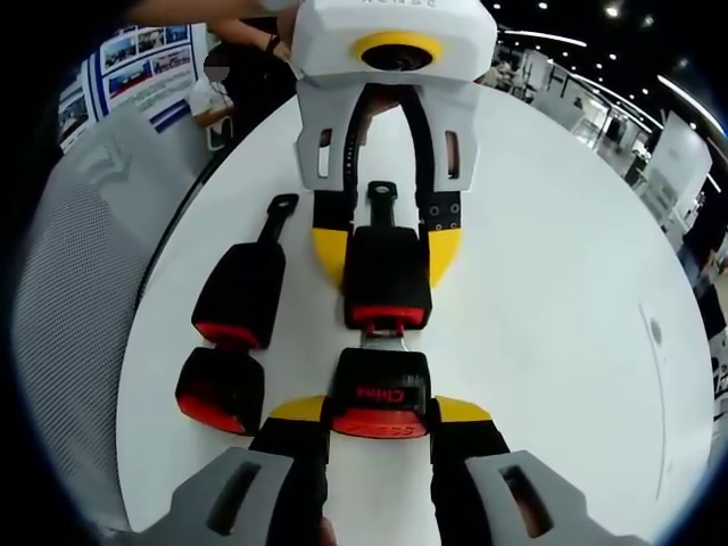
The spot at 532,120 nearer to the lens than the spot at 420,435? Yes or no?
No.
Which one is closer to the lens, the spot at 319,168 or the spot at 516,107, in this image?
The spot at 319,168.
the camera and the spot at 165,259 less than 0.31 metres apart? Yes or no?
Yes.
how far away is the spot at 554,248 from the camera in this shot
Give it in m.
0.213 metres.
Please tell me the depth of the spot at 292,176 as seen from the camera. Give it in m.
0.259 metres.
Find the real distance, not the image one, between the spot at 554,248 and the spot at 420,435. Give it in m.
0.241 metres.
